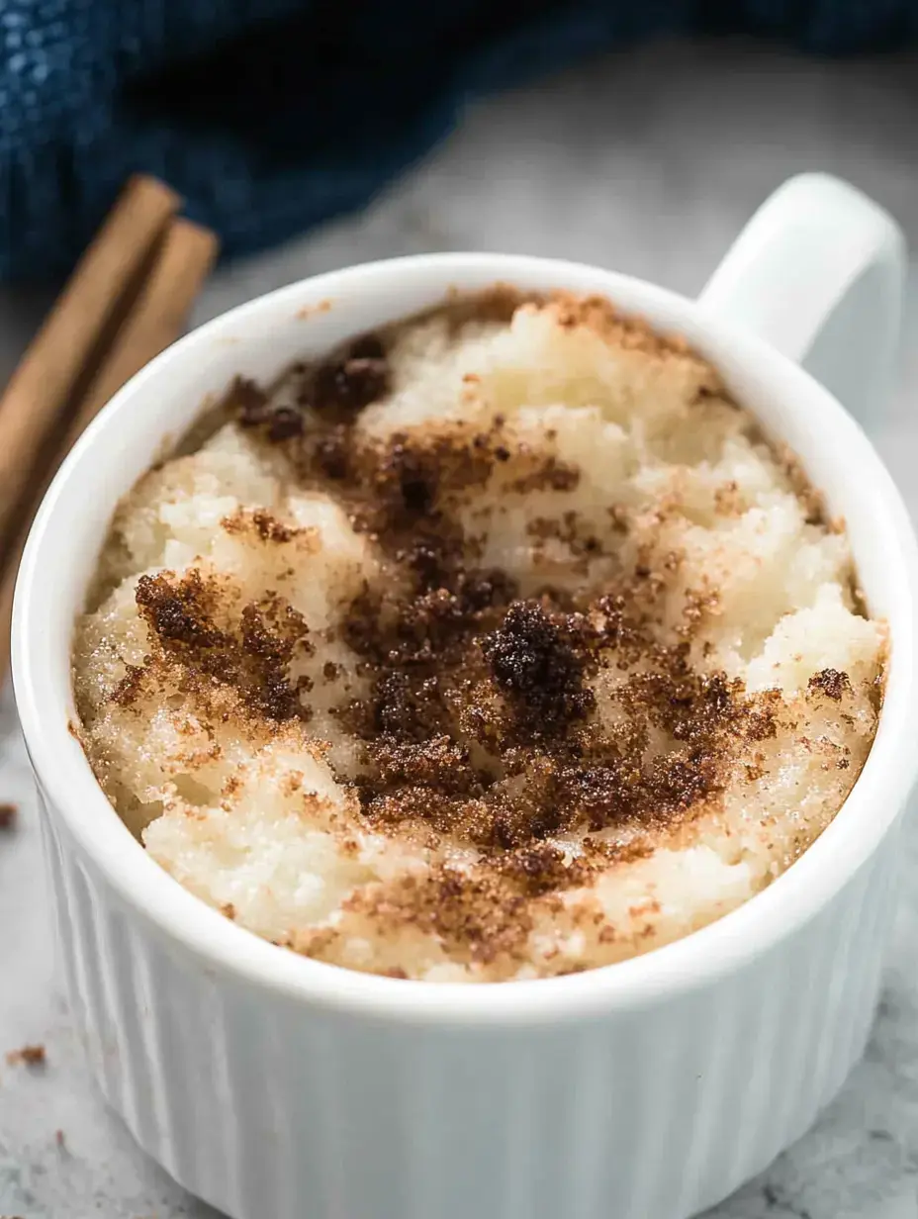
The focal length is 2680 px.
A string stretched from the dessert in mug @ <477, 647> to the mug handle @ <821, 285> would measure 2.5 inches.
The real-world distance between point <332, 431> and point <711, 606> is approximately 2.0 inches.
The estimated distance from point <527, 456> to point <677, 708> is 1.4 inches.
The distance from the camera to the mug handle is 12.2 inches.
